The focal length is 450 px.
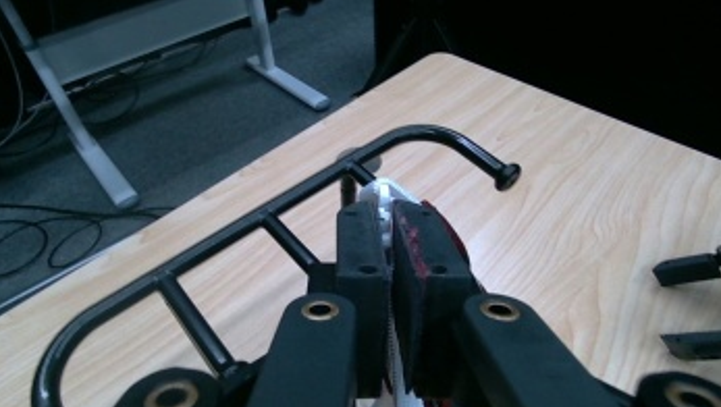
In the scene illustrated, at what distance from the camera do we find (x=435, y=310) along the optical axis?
7.8cm

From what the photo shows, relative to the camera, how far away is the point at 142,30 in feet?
4.723

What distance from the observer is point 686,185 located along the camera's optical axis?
448 mm

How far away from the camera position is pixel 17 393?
1.035 ft

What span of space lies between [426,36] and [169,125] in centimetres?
95.7

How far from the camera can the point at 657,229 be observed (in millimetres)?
412

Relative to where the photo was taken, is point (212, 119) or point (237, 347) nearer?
point (237, 347)

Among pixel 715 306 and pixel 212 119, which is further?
pixel 212 119

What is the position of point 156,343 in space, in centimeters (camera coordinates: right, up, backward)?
(-16.0, -11.0, -34.2)

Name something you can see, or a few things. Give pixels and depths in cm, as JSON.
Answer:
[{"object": "knob", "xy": [508, 175], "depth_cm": 19.1}]

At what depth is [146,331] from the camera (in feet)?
1.146

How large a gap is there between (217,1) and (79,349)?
149.4 cm

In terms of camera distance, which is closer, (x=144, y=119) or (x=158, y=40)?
(x=158, y=40)

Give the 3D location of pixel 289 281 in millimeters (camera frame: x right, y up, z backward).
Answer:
(-60, -66, -380)

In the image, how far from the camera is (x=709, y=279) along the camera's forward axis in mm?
351

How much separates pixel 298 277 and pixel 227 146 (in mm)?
1248

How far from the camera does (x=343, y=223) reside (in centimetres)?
10.2

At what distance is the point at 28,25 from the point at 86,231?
0.617m
